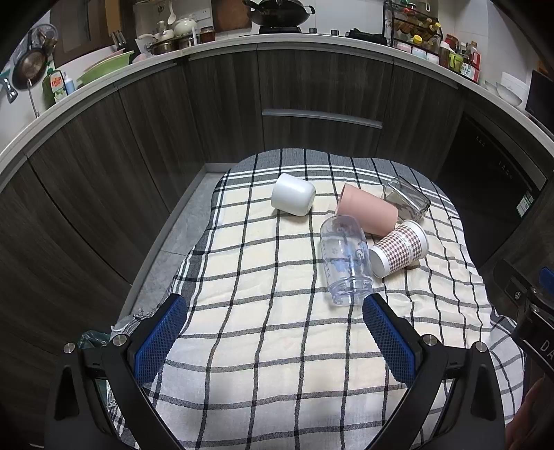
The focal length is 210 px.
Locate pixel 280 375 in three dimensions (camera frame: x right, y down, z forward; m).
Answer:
(0.007, 0.178, 0.229)

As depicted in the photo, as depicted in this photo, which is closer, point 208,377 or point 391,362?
point 391,362

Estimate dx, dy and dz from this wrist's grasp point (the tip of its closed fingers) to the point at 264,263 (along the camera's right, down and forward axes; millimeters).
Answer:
(-16, 10, 206)

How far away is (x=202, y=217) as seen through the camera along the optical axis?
106.7cm

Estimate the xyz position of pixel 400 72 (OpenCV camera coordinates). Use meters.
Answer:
(0.543, -0.703, 0.595)

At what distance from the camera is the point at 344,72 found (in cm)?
68.0

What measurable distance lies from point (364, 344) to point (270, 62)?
3.357ft

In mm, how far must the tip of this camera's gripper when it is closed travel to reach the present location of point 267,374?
173

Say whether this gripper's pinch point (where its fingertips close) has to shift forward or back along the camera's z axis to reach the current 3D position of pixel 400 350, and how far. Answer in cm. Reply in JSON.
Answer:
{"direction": "back", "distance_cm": 6.7}

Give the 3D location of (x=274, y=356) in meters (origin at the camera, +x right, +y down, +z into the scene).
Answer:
(0.000, 0.158, 0.245)

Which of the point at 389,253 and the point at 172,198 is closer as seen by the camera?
the point at 389,253

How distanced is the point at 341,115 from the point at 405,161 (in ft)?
1.42

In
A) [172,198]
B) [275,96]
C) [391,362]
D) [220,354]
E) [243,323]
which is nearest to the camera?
[391,362]

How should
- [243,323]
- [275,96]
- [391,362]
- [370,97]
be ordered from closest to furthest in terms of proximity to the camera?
[391,362]
[243,323]
[370,97]
[275,96]

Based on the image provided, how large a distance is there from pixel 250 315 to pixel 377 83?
3.274 feet

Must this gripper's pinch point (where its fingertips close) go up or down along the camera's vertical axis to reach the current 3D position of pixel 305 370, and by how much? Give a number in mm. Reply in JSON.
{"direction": "down", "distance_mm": 139}

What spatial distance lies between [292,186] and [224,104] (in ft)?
2.76

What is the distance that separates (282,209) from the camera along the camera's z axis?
0.38 meters

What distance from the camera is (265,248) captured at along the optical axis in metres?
0.35

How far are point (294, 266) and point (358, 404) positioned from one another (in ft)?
0.76

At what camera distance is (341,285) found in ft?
0.84

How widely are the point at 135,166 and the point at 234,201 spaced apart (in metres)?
0.55

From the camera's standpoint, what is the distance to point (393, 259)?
0.28 metres

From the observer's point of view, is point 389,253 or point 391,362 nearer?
point 391,362

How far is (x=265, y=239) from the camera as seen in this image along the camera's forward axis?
366 millimetres

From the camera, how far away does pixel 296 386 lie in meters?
0.22

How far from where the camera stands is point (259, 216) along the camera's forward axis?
0.40 meters
